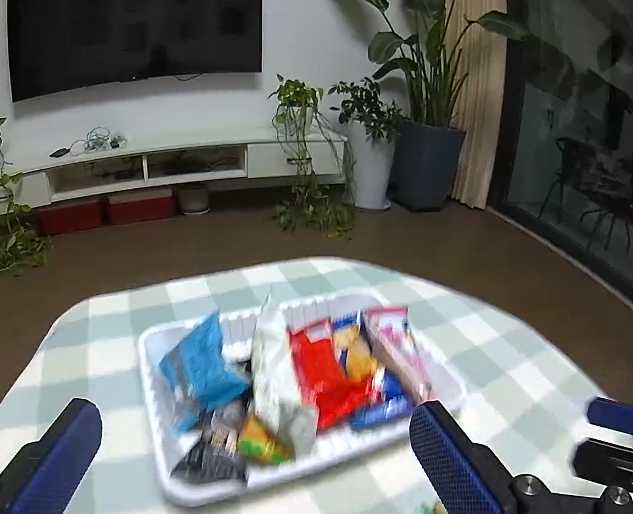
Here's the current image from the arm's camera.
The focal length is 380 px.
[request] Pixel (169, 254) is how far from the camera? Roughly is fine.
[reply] Its depth is about 1.6 m.
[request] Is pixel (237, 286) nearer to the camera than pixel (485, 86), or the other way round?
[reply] That's pixel (237, 286).
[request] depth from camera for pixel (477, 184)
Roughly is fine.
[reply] About 2.5 m from the camera.
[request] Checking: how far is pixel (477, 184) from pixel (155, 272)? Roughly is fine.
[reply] Close to 2.2 m.
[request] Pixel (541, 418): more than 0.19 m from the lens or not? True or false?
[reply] True.
